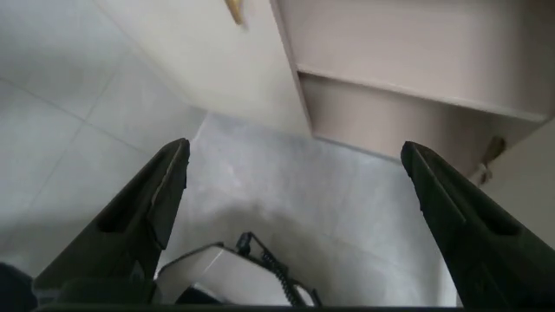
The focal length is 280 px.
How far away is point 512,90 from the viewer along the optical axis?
415mm

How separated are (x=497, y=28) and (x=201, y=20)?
465mm

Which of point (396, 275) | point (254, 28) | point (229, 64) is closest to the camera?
point (254, 28)

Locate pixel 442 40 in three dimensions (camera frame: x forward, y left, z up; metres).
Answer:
(0.473, -0.278, 0.196)

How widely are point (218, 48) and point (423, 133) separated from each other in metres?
0.542

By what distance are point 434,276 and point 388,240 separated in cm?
13.2

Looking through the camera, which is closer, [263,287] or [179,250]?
[263,287]

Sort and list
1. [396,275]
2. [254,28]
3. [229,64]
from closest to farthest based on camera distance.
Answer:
[254,28] → [229,64] → [396,275]

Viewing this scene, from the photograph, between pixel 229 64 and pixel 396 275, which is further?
pixel 396 275

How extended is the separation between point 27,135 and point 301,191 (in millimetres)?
662

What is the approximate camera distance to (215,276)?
611mm

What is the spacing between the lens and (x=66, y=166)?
2.032 ft

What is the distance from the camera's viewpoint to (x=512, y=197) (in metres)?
0.432

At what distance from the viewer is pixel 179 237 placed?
951mm

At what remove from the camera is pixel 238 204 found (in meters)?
0.918

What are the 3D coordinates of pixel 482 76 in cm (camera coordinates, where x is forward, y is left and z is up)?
(43.6, -31.9, 12.4)

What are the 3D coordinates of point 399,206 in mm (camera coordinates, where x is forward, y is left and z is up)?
(766, -331, -137)

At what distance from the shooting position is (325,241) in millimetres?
805

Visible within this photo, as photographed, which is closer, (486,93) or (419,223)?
(486,93)

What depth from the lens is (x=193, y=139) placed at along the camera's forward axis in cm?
97.0

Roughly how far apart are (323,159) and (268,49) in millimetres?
523

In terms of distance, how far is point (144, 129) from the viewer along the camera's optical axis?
2.514ft

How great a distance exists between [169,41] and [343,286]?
71.4 centimetres
